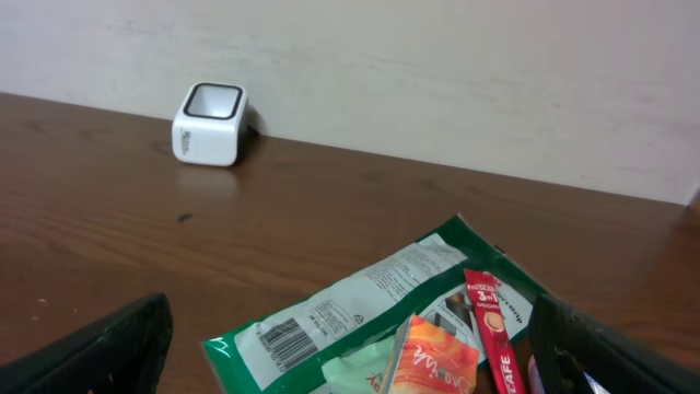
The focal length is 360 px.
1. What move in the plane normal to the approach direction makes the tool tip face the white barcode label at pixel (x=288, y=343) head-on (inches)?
1.7 in left / 5.3 in down.
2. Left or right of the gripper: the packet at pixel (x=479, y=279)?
Right.
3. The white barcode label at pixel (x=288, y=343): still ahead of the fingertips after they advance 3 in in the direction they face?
Yep.
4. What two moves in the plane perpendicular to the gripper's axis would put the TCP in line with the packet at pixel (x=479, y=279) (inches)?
4.6 in right / 5.0 in down.
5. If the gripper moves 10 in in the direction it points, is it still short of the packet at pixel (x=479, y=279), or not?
Nope.
